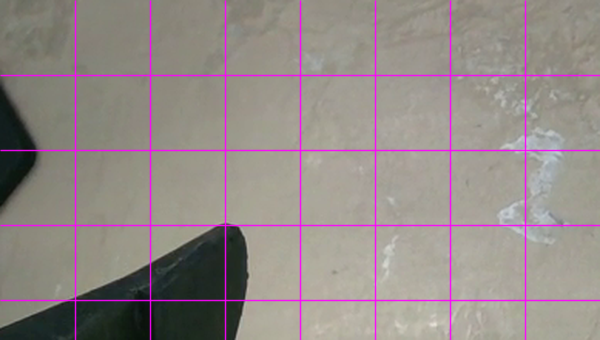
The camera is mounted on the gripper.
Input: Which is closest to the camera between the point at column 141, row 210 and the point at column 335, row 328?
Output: The point at column 335, row 328.
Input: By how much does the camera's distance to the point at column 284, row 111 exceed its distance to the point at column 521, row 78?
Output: About 8.6cm.
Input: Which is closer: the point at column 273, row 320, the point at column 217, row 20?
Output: The point at column 273, row 320.
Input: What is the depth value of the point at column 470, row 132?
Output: About 35.4cm.
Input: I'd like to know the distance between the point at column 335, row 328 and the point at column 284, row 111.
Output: About 13.7cm.
